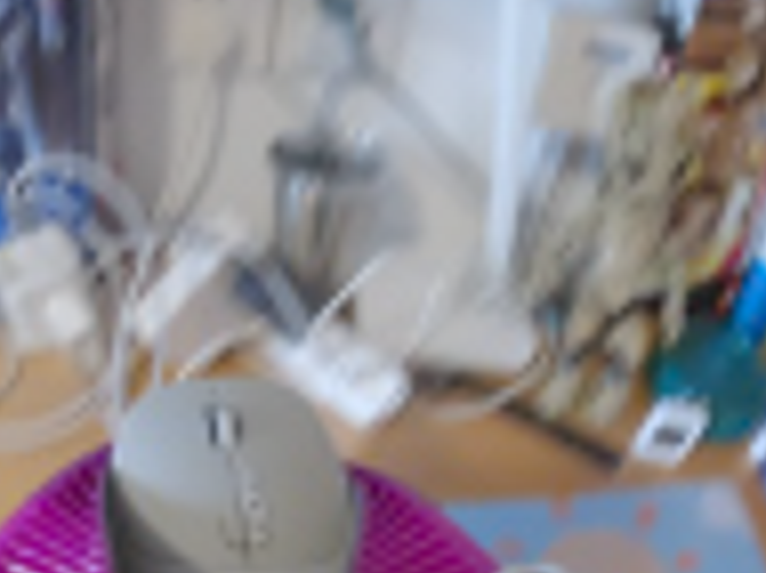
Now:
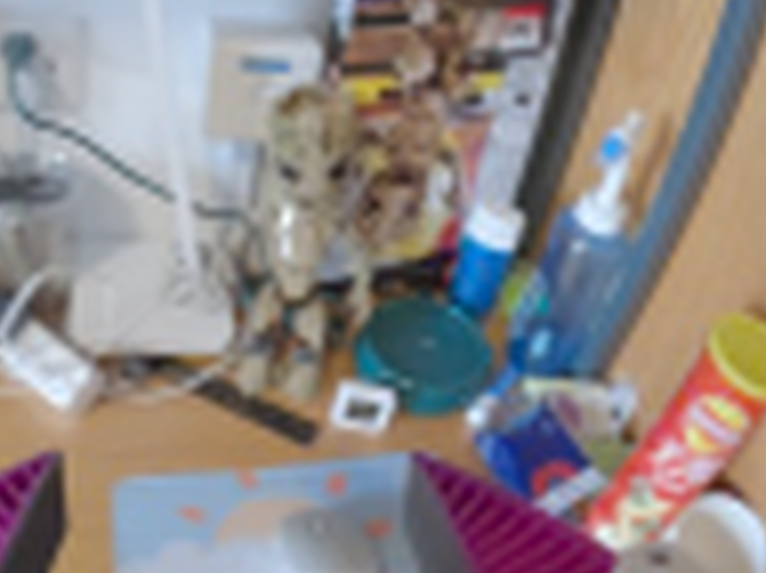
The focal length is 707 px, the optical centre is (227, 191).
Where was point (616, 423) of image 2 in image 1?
out of view
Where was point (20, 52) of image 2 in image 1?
[340, 8]
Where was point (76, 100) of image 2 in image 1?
[387, 72]
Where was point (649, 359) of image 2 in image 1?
out of view
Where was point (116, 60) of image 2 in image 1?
[438, 31]
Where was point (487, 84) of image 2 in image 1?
out of view
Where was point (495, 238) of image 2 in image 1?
out of view
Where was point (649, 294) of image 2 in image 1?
out of view
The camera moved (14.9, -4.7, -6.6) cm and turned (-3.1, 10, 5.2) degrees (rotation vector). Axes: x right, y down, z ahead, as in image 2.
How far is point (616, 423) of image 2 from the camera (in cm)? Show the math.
Match in image 1: out of view, so can't triangulate
Depth by eye ≈ 52.4 cm
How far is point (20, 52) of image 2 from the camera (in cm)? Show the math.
Match in image 1: (340, 8)
Lens distortion: too large to triangulate
Depth by eye ≈ 55.2 cm
